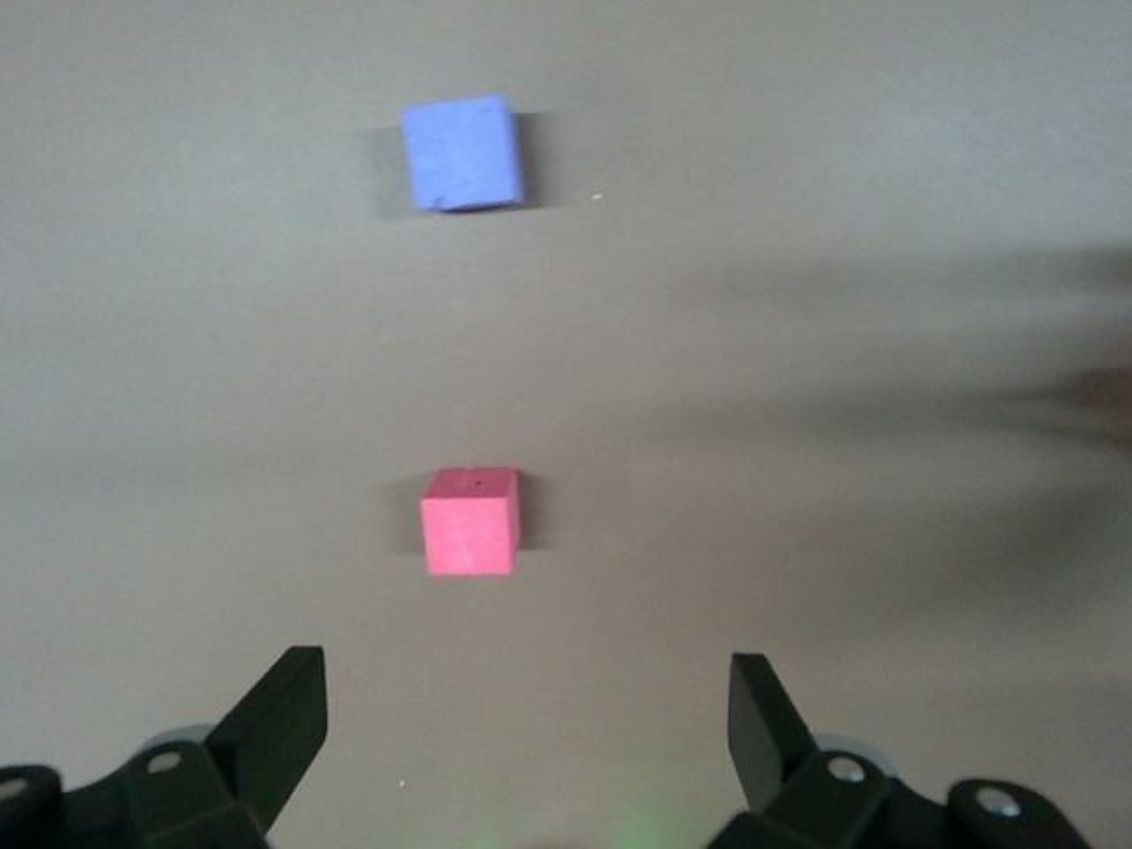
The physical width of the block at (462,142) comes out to 0.065 metres.
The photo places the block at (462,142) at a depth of 0.406 metres.
